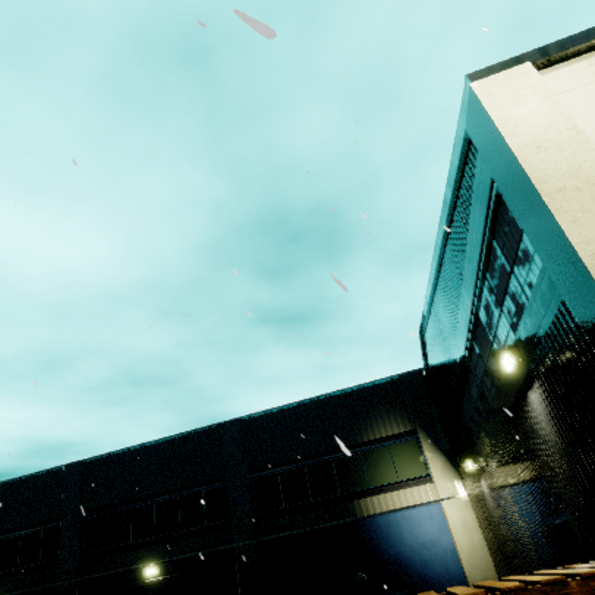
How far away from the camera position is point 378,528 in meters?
17.0

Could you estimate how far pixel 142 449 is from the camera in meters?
20.8

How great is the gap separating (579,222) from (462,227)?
4.08 meters

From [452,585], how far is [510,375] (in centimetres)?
1115

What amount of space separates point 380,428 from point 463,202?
498 inches

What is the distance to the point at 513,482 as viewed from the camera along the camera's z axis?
10.5 metres

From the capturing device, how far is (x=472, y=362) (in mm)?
11745

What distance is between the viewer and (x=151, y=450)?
2062cm

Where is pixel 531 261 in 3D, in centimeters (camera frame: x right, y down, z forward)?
(310, -45, 653)

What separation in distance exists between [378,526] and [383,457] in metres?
2.54

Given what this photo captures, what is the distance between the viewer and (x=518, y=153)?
17.3ft

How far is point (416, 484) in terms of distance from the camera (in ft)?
57.2

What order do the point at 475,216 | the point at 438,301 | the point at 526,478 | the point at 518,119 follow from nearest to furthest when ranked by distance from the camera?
the point at 518,119 → the point at 475,216 → the point at 526,478 → the point at 438,301

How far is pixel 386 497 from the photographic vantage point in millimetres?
17458

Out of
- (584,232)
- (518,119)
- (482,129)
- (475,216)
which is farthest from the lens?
(475,216)

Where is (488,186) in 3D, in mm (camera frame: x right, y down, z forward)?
(2649, -1517, 6864)

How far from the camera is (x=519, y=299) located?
736cm

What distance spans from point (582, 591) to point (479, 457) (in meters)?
11.1

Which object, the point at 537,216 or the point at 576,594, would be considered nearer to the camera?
the point at 576,594

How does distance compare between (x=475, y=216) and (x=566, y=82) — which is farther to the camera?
(x=475, y=216)

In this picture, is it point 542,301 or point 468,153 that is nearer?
point 542,301

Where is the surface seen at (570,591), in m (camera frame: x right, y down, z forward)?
(1.99, 2.15, 3.42)

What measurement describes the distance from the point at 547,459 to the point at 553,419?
3.93 ft
